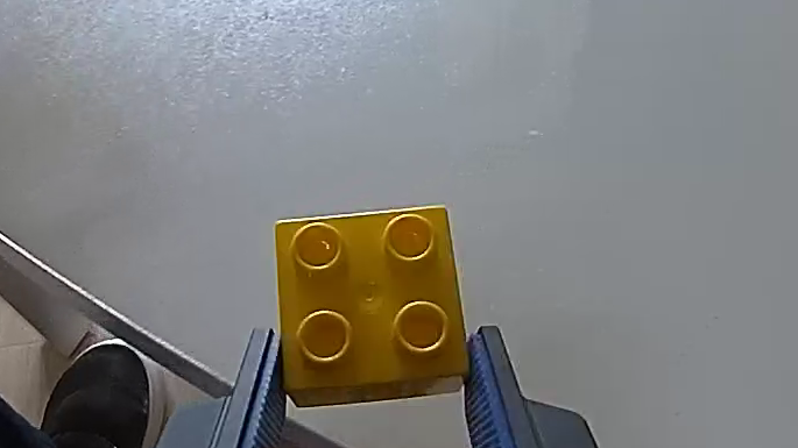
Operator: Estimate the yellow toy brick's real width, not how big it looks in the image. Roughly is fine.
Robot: Just about 3 cm.
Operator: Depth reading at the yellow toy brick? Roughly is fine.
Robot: Approximately 12 cm.
